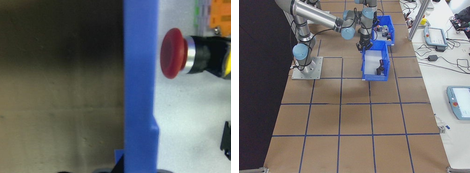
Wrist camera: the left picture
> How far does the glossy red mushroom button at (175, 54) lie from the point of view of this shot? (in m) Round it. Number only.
0.19
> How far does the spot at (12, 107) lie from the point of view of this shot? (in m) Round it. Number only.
0.26
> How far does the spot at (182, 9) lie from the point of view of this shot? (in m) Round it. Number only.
0.23
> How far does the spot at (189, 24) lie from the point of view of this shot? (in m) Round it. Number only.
0.24
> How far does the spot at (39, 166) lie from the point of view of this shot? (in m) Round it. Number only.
0.29
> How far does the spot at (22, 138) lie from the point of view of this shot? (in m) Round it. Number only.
0.27
